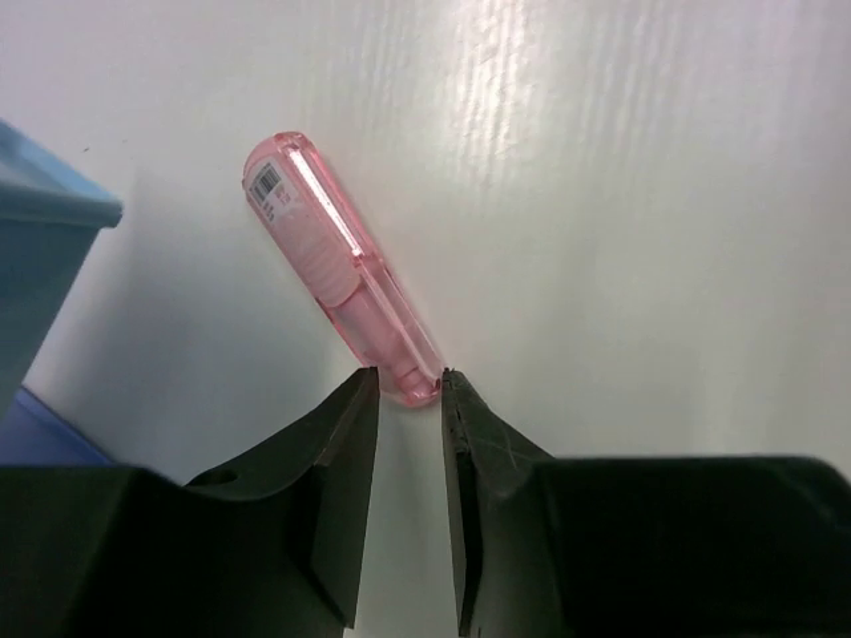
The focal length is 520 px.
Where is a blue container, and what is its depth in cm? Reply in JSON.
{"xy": [55, 212], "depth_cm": 7.2}
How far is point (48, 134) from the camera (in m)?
0.172
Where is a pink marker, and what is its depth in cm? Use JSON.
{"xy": [294, 193], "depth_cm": 14.7}
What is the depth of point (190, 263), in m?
0.168
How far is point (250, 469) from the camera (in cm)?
7.9
